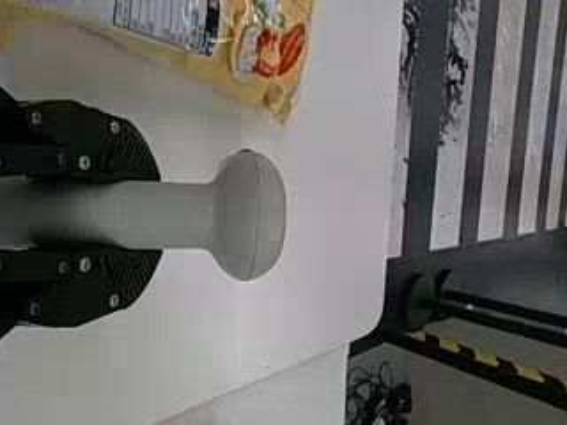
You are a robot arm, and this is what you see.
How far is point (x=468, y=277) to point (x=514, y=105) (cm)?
144.6 cm
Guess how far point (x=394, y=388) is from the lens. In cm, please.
209.2 cm
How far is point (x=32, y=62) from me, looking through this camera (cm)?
23.5 cm
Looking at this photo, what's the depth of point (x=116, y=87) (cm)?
27.0 cm
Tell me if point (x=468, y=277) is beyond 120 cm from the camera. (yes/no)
yes
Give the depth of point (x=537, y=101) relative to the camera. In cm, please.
343.0 cm
